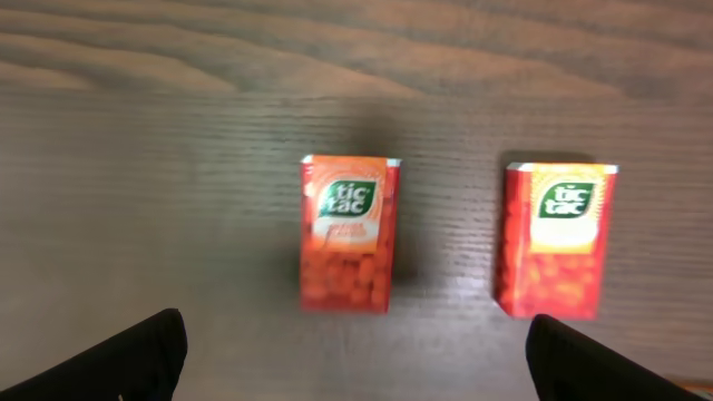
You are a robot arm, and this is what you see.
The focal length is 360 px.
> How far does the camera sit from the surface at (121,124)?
~14.9 cm
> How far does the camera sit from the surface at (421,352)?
~15.8 cm
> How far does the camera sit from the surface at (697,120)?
~14.5 cm
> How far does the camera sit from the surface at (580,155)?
~14.7 cm
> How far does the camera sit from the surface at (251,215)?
~15.2 cm
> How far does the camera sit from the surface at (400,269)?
~15.4 cm
